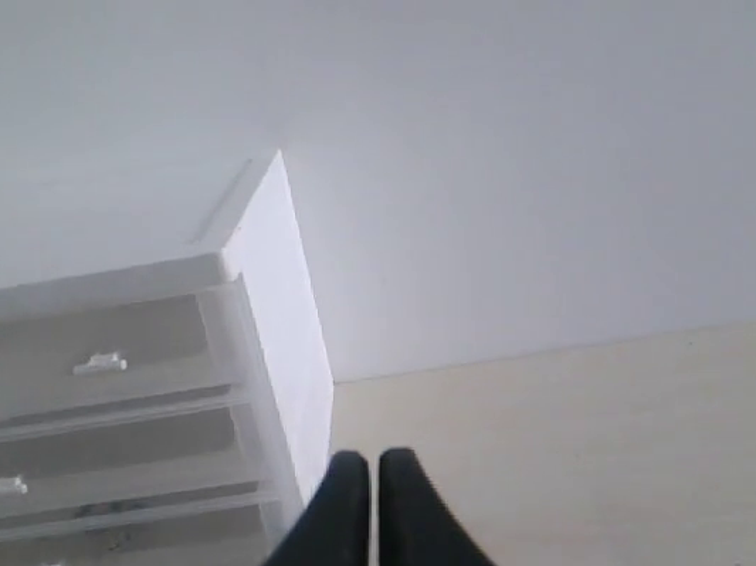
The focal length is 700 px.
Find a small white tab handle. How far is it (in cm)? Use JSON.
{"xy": [107, 362], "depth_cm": 41.2}
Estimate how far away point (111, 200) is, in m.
0.526
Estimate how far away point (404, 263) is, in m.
0.645
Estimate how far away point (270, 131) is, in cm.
59.1
